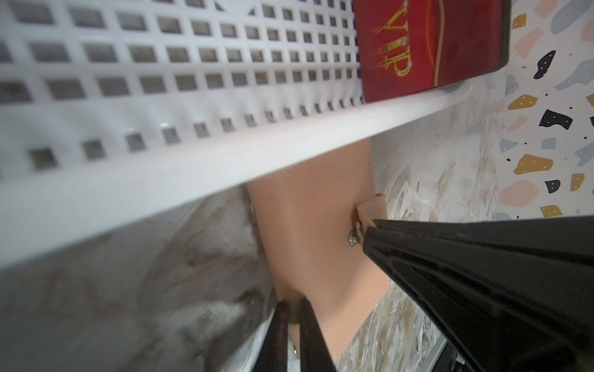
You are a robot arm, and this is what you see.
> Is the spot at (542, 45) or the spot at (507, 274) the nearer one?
spot at (507, 274)
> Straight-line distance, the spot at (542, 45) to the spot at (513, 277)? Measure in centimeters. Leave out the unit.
60.5
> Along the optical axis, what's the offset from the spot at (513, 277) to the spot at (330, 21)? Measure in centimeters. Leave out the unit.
4.2
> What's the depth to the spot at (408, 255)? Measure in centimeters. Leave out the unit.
8.6
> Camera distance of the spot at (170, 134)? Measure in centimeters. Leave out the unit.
6.8
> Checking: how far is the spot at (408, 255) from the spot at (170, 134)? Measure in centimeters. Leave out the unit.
9.9
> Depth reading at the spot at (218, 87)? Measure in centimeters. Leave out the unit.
7.5
